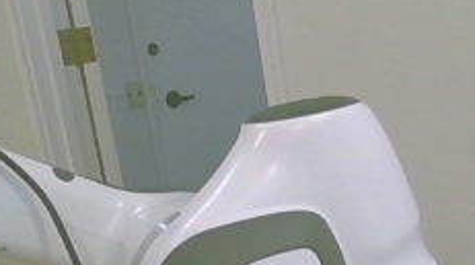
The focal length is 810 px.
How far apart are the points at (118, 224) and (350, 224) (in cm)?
15.8
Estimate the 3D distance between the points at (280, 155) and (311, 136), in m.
0.019
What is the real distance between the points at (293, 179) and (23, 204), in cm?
16.7
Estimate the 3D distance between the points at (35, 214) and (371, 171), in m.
0.202
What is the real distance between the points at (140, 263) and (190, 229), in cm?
3.9
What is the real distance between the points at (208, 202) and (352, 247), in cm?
8.3
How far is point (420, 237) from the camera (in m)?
0.481
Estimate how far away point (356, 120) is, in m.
0.448
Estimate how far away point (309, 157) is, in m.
0.436
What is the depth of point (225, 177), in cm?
44.3
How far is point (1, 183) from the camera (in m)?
0.469
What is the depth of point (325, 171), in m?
0.439
